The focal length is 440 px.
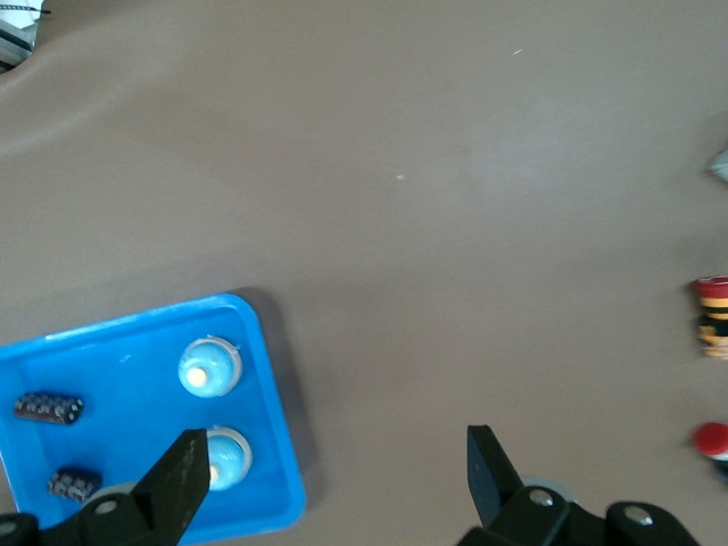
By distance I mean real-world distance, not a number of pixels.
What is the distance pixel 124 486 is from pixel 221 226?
32.9 centimetres

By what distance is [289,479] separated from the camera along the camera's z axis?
0.464m

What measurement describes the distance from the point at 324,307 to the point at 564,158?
28.9cm

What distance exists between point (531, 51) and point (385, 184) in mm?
193

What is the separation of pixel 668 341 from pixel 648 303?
1.77 inches

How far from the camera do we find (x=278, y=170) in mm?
464

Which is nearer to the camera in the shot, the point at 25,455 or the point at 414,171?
the point at 414,171

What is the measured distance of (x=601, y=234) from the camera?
0.441 m

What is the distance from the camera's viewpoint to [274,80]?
45.4 cm

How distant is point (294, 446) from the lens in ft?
1.621

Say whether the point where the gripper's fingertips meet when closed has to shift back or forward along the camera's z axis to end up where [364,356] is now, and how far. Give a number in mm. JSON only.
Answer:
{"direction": "forward", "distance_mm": 313}

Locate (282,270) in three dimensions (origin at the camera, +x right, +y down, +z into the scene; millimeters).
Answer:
(-91, -5, 475)

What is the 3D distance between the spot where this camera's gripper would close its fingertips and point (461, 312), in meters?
0.319

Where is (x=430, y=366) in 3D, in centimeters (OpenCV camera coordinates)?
(6.8, 9.8, 47.1)

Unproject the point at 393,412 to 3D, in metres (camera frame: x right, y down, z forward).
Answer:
(0.029, 0.150, 0.480)

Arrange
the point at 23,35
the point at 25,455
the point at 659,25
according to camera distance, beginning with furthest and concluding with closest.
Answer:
the point at 25,455, the point at 23,35, the point at 659,25

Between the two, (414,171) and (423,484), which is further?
(423,484)

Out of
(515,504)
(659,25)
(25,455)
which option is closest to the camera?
(515,504)

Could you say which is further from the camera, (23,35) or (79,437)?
(79,437)

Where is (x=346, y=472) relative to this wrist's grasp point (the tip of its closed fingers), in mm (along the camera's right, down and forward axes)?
(-12, 162, 328)

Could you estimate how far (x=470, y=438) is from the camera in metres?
0.141

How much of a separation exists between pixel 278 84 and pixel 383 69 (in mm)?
110

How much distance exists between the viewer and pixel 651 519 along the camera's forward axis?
93 mm

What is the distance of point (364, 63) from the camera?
1.457 feet

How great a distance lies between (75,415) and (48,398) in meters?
0.035

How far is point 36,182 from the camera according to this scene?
489mm

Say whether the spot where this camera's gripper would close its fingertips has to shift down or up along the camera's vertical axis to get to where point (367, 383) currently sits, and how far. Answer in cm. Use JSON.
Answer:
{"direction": "down", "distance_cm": 5.9}
